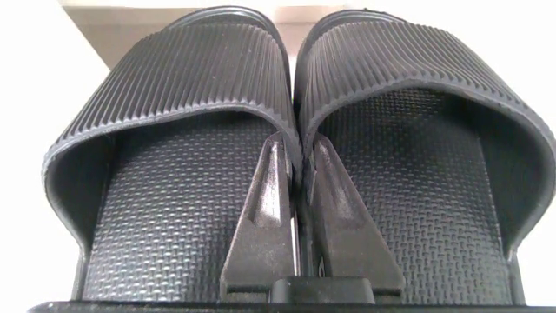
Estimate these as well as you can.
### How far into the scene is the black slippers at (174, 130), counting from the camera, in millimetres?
163 millimetres

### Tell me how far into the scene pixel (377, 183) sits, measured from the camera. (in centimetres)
14.2 centimetres

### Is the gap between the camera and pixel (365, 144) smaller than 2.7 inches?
no

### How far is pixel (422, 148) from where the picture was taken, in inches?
6.0 inches

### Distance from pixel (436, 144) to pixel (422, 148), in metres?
0.008 metres

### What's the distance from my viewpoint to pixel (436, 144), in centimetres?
15.3 centimetres

